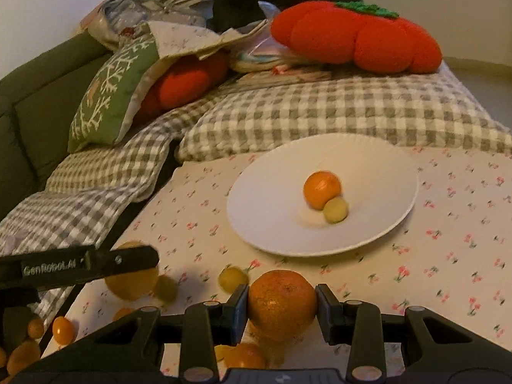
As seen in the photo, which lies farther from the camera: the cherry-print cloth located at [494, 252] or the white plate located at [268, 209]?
My answer is the white plate.
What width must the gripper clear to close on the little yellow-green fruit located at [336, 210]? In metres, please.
Best guess: 0.029 m.
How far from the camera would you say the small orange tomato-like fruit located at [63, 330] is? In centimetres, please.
I'd estimate 26.1 cm.
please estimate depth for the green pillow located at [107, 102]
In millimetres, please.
Its depth is about 479 mm.
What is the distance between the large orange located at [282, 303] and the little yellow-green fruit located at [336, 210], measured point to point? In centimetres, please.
Straight line: 19.2 cm.
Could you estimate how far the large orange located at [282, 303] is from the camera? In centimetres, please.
Estimated at 11.8 cm.
